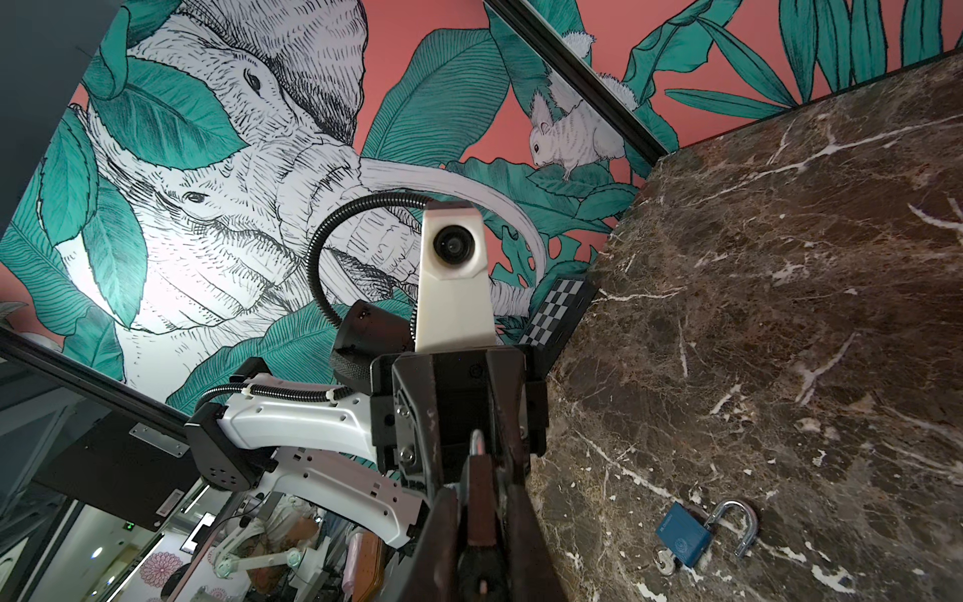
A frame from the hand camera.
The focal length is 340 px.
> Measure the gap from the fingertips to the blue padlock at (682, 536). In millimetres, please. Just the number.
305
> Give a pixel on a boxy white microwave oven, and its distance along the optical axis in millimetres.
not in view
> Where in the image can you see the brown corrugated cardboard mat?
not in frame
